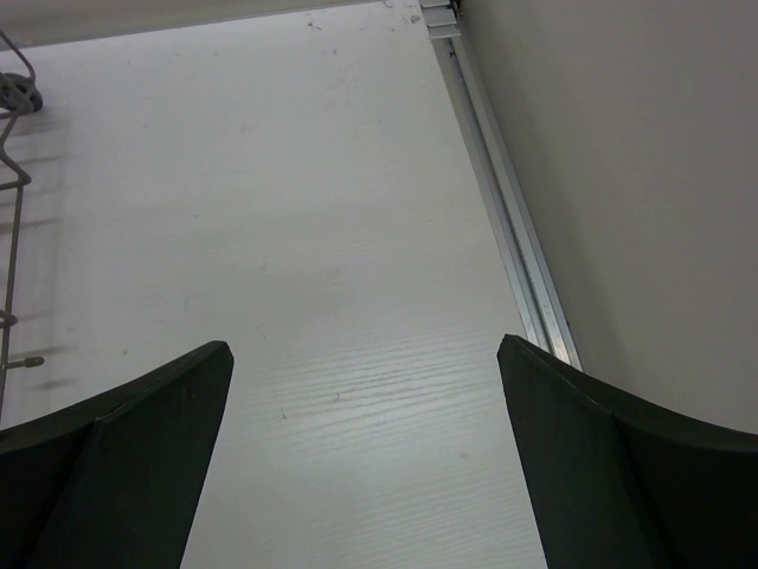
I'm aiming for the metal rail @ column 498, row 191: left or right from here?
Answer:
right
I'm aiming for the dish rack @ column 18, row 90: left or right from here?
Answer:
left
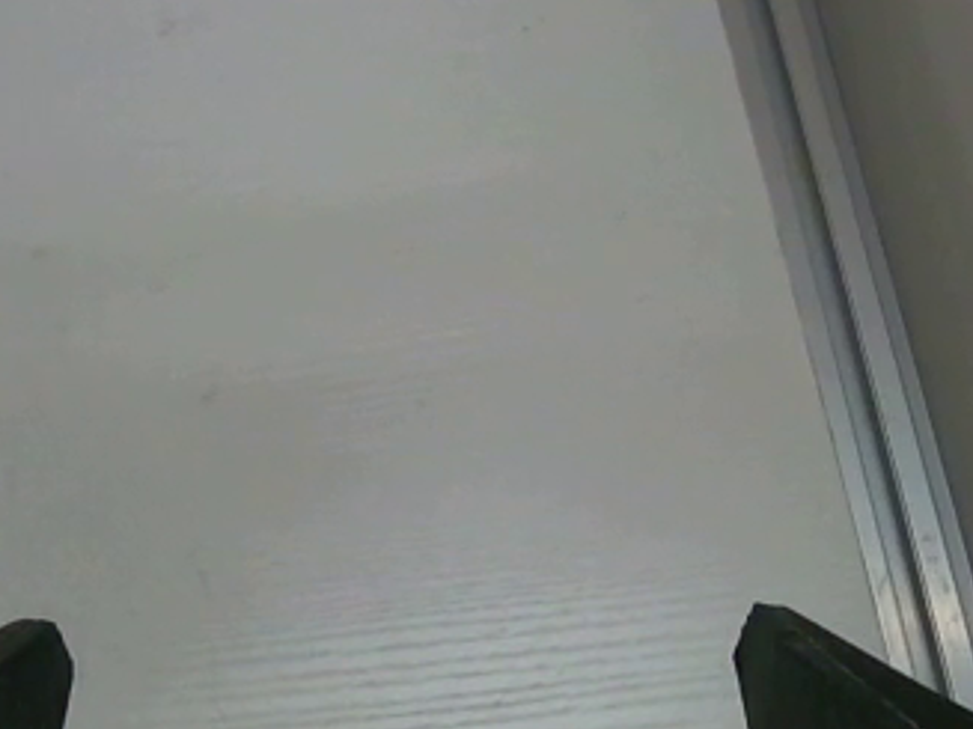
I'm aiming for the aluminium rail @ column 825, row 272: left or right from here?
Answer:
right
